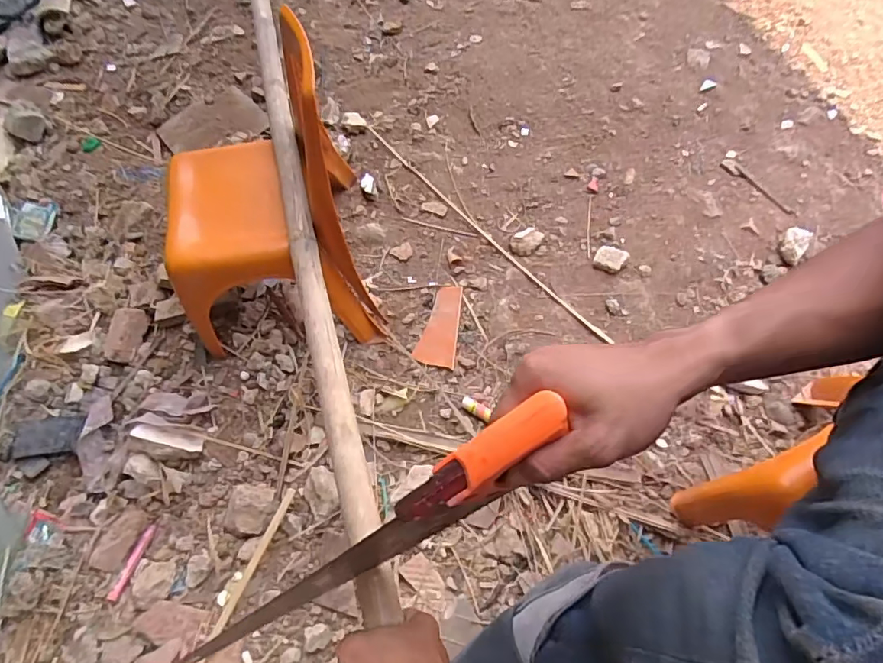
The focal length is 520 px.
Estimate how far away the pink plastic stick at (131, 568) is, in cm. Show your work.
Endpoints: (154, 524), (109, 602)
Actual span ≈ 12.7 cm
Span in the image = sqrt((154 - 109)^2 + (602 - 524)^2) = 90 px
Depth = focal length * actual span / span in the image = 520 * 12.7 / 90 = 73.4 cm
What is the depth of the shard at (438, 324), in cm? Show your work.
Endpoints: (444, 286), (434, 366)
Actual span ≈ 13.8 cm
Span in the image = sqrt((444 - 434)^2 + (366 - 286)^2) = 81 px
Depth = focal length * actual span / span in the image = 520 * 13.8 / 81 = 88.6 cm
